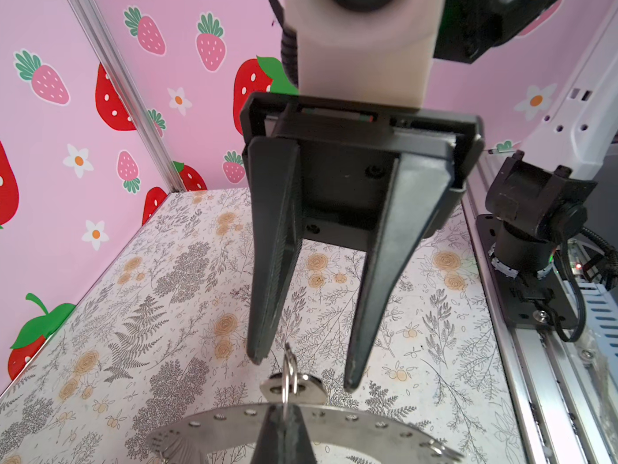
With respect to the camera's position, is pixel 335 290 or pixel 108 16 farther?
pixel 108 16

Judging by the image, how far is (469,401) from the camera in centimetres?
32.8

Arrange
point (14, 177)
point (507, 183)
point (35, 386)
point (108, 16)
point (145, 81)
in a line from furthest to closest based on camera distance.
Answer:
point (145, 81) → point (108, 16) → point (14, 177) → point (35, 386) → point (507, 183)

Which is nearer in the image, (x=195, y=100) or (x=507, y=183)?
(x=507, y=183)

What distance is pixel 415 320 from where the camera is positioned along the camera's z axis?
409 millimetres

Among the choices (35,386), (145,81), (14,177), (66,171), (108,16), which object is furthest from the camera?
(145,81)

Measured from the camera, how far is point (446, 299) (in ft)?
1.397

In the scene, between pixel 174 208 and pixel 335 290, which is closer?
pixel 335 290

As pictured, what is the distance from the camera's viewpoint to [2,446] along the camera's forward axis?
0.363m

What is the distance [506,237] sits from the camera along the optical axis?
0.411m

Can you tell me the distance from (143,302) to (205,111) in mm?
446

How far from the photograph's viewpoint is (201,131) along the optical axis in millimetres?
760

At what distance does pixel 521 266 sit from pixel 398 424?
15.79 inches

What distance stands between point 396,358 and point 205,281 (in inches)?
13.76

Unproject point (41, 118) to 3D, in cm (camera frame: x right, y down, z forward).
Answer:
(-51.2, -20.2, 53.7)

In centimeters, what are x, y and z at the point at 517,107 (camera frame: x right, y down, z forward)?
(39.8, -22.0, 62.1)

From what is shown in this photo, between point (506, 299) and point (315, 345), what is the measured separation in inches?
10.05

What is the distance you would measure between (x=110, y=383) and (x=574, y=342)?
0.609 m

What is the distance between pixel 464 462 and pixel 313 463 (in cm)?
31.4

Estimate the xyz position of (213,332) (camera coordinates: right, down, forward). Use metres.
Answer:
(-0.152, 0.149, 0.448)

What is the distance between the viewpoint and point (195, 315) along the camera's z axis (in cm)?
48.0

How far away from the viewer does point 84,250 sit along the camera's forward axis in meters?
0.602

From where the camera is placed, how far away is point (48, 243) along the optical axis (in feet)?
1.752
